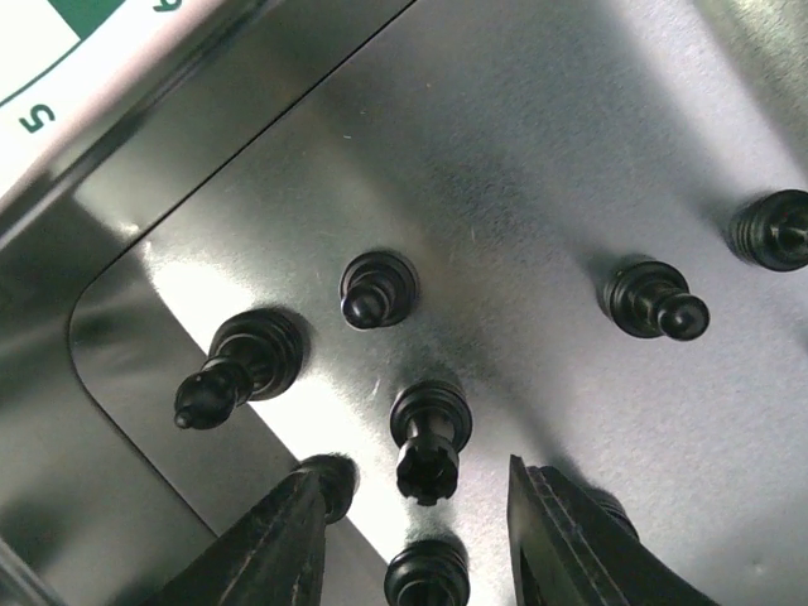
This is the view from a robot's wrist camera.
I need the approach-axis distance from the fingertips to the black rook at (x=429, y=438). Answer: approx. 0.01 m
